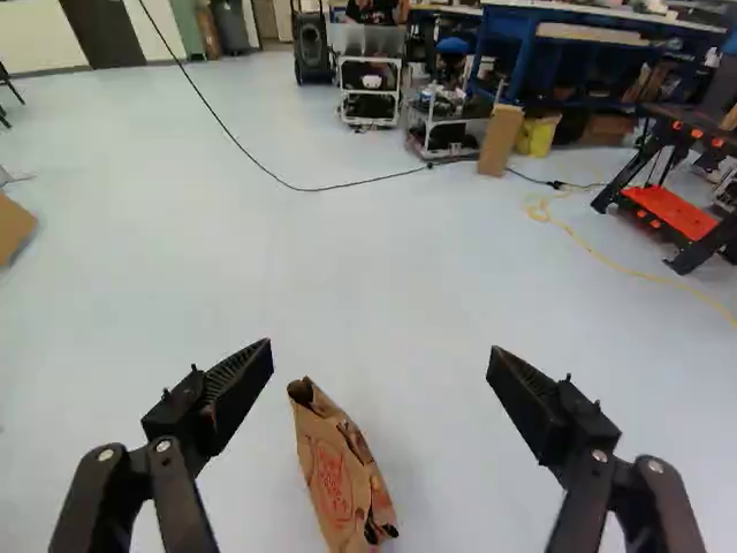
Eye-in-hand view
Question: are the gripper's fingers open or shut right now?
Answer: the gripper is open, with a wide gap between its two fingers.

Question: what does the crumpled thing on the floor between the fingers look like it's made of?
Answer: brown paper

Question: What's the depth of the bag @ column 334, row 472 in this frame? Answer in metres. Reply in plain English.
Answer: 0.62m from the camera.

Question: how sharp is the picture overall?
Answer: a bit soft and blurry

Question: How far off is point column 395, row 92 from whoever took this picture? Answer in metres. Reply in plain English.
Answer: That's 2.52m.

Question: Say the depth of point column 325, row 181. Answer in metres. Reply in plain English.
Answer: Somewhere near 2.02m.

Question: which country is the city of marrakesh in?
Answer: marrakesh is in morocco.

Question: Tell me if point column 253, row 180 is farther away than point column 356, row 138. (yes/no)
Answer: No

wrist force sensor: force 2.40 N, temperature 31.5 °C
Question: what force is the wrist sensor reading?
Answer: 2.40 N

